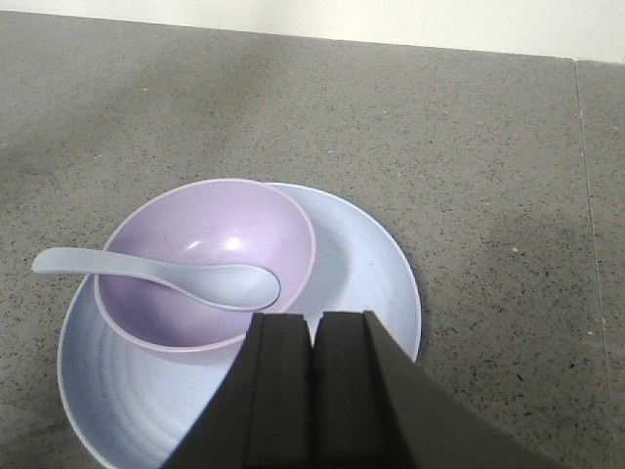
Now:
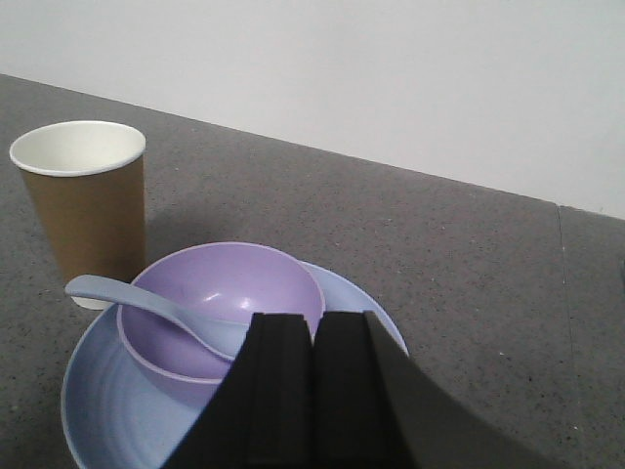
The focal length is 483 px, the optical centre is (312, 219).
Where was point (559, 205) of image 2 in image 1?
[575, 61]
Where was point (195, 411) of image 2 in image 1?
[200, 364]
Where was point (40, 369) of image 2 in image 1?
[40, 341]
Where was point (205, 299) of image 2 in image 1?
[192, 244]
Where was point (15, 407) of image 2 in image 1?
[21, 385]
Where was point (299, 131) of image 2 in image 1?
[274, 19]
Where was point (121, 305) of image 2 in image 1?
[97, 275]
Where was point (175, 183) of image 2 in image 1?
[146, 107]
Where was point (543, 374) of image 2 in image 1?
[561, 266]
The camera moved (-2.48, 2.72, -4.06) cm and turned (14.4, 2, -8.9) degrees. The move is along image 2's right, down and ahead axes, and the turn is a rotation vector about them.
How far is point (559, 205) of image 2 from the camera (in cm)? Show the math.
Same point in image 1: (575, 61)
Lens distortion: small
With the camera's turn undone = (575, 61) rotated by (-14.4, -2, 8.9) degrees = (555, 227)
Disparity in y = 227 - 205 = 22 px
Pixels from centre = 227 - 219 = 8 px
Depth = (focal length × move down - pixels from centre × move ahead) / disparity = (483 × 2.72 - 8 × (-4.06)) / 22 = (1313.76 - (-32.48)) / 22 = 1346.24 / 22 = 61.2 cm
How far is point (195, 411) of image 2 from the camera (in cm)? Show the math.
Same point in image 1: (200, 364)
Lens distortion: small
With the camera's turn undone = (200, 364) rotated by (-14.4, -2, 8.9) degrees = (134, 488)
Disparity in y = 488 - 411 = 77 px
Pixels from centre = 488 - 219 = 269 px
Depth = (focal length × move down - pixels from centre × move ahead) / disparity = (483 × 2.72 - 269 × (-4.06)) / 77 = (1313.76 - (-1092.14)) / 77 = 2405.9 / 77 = 31.2 cm
